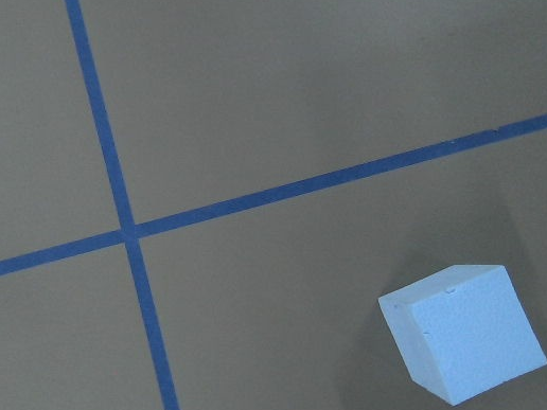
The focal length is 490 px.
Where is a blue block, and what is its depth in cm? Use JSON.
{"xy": [465, 339], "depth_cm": 27.6}
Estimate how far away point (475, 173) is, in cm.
34.7
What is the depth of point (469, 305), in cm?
27.9
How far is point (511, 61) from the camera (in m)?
0.353
